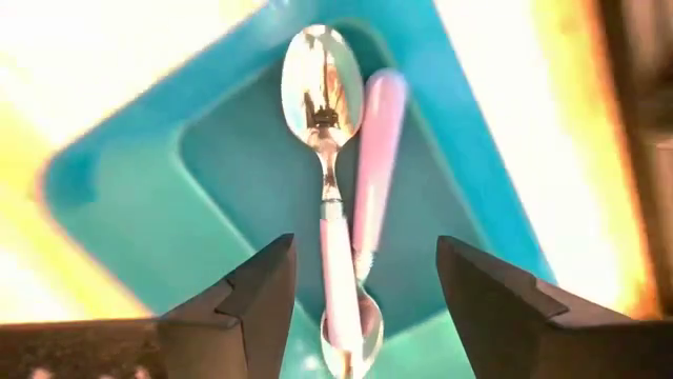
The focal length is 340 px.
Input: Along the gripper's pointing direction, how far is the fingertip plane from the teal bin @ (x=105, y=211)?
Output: About 6.4cm.
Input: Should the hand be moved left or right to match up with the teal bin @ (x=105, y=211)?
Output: Left.
